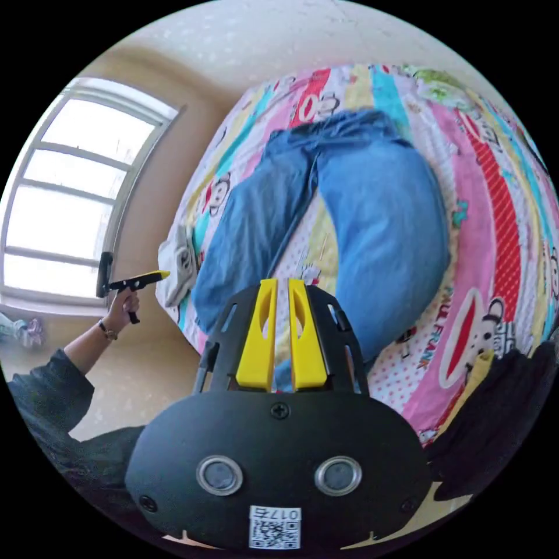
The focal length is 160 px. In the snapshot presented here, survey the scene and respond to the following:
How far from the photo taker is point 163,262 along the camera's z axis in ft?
1.736

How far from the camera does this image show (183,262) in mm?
469
